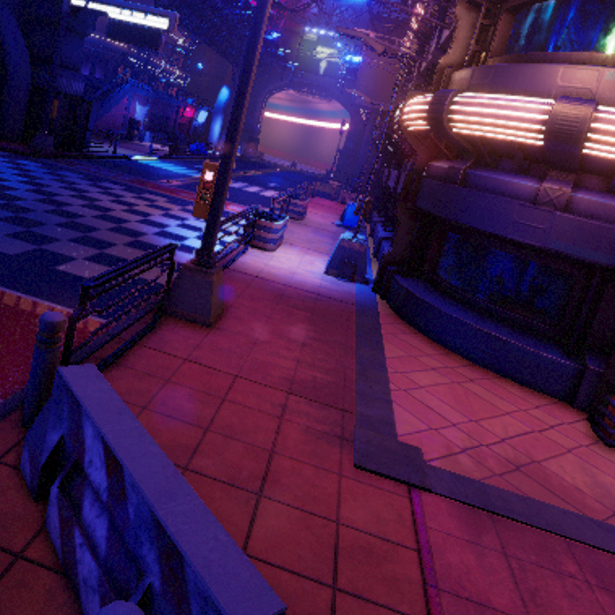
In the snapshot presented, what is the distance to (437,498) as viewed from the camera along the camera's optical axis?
5.67 meters

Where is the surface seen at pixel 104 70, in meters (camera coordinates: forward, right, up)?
(47.30, -20.41, 23.83)

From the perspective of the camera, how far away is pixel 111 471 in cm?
341

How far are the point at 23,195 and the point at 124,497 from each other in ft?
43.9

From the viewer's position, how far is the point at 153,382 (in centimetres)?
609

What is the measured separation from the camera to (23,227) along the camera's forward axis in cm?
1092

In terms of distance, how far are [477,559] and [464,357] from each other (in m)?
5.48

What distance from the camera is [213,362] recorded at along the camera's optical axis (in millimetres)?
7009

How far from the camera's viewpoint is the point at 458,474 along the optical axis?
244 inches

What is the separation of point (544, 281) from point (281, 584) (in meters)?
7.71

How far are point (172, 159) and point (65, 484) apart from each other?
36569 millimetres

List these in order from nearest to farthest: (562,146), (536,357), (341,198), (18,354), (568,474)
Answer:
(18,354)
(568,474)
(562,146)
(536,357)
(341,198)

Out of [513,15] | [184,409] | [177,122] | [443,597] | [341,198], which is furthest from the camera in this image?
[177,122]

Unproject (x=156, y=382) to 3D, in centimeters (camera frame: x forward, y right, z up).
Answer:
(611, -179, -83)

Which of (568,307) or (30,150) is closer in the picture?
(568,307)

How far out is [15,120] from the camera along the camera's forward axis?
22.2m

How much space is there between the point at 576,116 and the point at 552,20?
2.72m

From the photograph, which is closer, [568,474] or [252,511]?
[252,511]

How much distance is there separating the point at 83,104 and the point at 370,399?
25.3m

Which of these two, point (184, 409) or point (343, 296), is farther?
point (343, 296)

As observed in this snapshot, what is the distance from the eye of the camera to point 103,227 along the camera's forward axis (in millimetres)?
12789

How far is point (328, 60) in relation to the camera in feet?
214

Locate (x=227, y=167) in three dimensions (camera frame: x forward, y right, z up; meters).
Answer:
(7.68, -1.24, 2.18)
